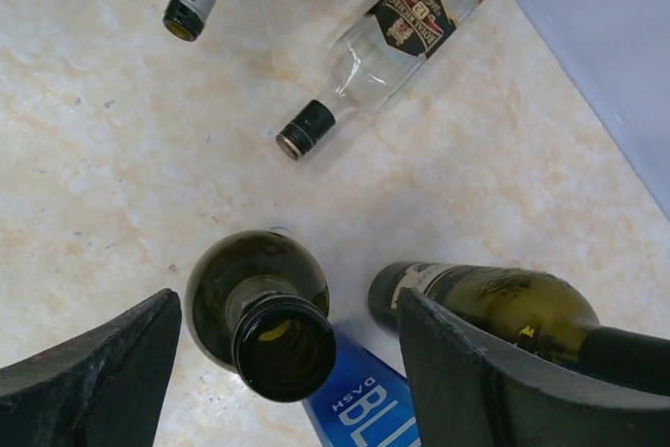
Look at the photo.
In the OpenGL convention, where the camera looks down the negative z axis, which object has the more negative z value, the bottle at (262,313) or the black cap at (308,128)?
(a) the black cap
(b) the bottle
(a)
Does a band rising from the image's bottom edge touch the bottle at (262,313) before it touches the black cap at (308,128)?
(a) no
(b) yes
(b)
